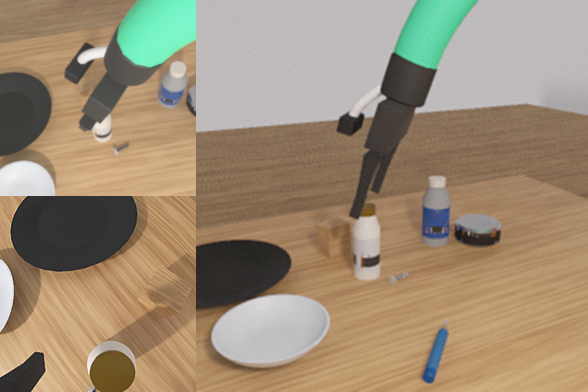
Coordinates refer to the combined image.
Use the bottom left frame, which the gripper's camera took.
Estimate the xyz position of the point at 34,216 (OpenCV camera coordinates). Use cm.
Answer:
(-11.6, -13.8, 27.6)

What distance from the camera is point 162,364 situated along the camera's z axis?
0.686 feet

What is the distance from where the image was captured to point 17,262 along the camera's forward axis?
26.2 centimetres

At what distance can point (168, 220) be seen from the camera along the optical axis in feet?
0.878

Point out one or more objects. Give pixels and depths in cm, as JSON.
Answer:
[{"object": "bottle", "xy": [111, 367], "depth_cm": 10.5}, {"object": "block", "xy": [165, 293], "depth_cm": 17.9}, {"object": "plate", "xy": [73, 222], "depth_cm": 27.0}]

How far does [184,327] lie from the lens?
0.722 ft

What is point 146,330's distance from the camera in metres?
0.223

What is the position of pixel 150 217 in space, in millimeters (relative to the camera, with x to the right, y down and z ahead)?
(89, -134, 270)

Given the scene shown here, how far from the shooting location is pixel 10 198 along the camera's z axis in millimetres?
307

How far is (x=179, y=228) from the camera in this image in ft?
0.860

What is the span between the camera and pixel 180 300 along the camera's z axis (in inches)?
6.94
